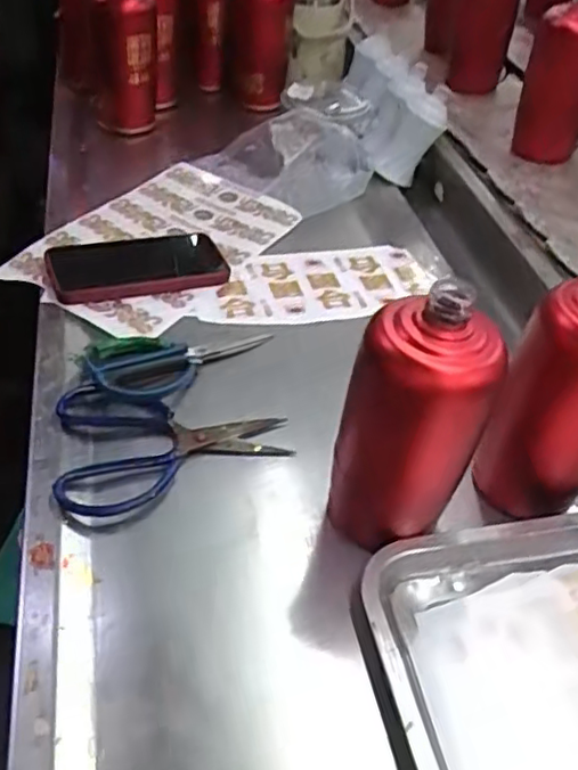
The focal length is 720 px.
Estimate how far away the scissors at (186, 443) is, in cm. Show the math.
Edge pixels: (57, 407), (287, 421)
Real span parallel to the image plane ≈ 17.3 cm
Span in the image = √((287 − 57)² + (421 − 407)²) = 230 px
Depth = focal length × real span / span in the image = 720 × 17.3 / 230 = 54.2 cm
